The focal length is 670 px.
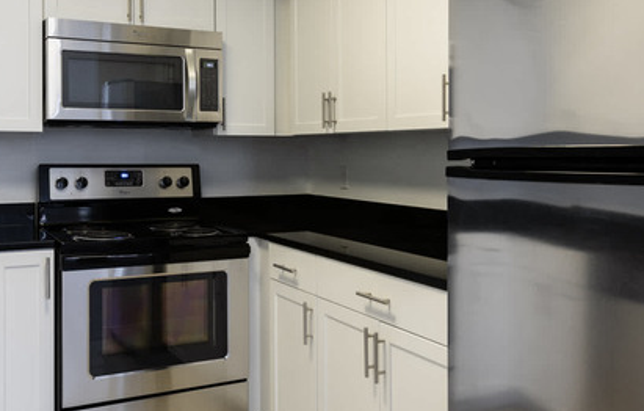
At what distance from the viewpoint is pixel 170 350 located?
8.52ft

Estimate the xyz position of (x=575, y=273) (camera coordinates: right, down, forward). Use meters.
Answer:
(0.41, 0.11, 1.15)

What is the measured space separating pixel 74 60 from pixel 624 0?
211cm

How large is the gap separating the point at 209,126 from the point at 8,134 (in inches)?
34.1

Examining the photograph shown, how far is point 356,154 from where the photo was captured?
321cm

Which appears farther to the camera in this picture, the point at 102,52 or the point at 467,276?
the point at 102,52

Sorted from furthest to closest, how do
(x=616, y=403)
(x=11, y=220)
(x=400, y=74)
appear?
1. (x=11, y=220)
2. (x=400, y=74)
3. (x=616, y=403)

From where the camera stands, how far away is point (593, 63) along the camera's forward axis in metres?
1.12

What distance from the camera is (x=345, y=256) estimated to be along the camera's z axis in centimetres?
223

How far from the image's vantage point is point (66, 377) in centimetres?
240

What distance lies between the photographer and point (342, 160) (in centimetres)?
332

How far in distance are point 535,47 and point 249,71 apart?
199 centimetres

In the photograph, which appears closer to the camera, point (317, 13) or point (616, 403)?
point (616, 403)

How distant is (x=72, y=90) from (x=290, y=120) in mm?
973

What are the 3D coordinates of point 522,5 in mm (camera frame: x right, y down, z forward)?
(354, -355, 1238)

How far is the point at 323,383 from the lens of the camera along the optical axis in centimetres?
241

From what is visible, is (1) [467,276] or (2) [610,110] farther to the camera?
(1) [467,276]

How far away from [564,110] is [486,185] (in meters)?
0.22

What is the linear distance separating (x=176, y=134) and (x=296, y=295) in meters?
1.11

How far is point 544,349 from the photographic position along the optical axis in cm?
121

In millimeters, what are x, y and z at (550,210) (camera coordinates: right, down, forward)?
(387, 9, 1188)

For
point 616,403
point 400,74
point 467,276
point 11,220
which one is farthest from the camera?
point 11,220

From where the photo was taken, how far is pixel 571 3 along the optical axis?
3.76 ft
